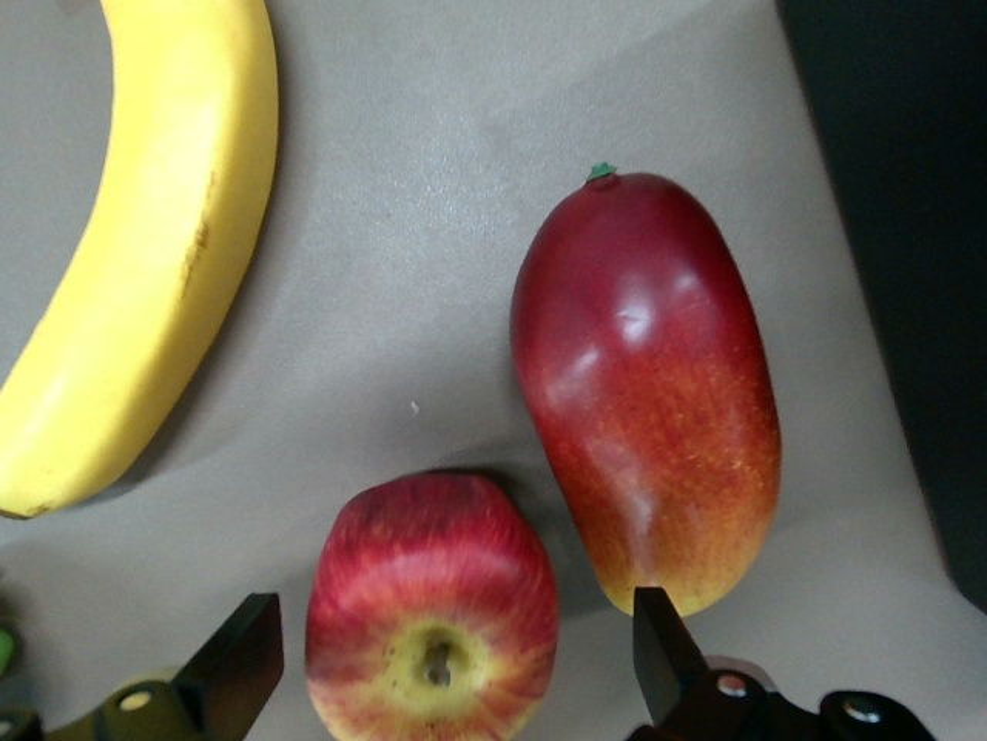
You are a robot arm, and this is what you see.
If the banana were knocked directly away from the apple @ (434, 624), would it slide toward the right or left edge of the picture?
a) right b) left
b
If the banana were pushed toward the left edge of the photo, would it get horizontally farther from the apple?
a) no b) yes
b
